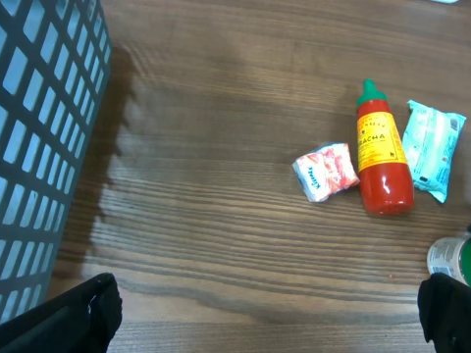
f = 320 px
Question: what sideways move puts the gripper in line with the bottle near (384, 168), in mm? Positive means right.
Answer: 126

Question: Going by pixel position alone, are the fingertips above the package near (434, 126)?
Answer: no

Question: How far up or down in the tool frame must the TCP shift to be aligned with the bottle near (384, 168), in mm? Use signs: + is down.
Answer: 79

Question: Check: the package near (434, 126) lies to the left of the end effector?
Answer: no

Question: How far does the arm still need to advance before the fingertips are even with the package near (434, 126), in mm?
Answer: 333

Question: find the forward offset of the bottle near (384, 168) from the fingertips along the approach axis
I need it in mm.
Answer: 262

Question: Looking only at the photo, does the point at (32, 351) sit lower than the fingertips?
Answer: yes

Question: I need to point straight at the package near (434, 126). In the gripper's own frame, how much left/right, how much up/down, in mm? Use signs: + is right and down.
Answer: (210, 51)

